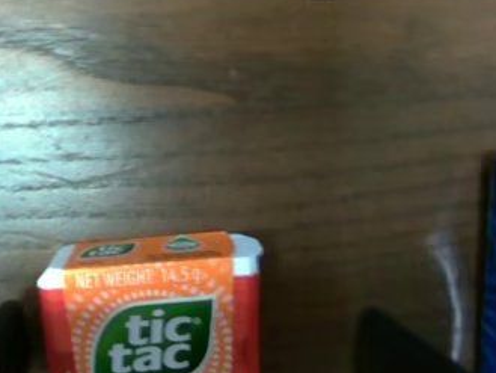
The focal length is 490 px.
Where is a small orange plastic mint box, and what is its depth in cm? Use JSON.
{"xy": [150, 299], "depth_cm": 8.3}
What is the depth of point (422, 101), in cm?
10.2
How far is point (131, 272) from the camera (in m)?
0.082
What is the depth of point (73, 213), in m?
0.099
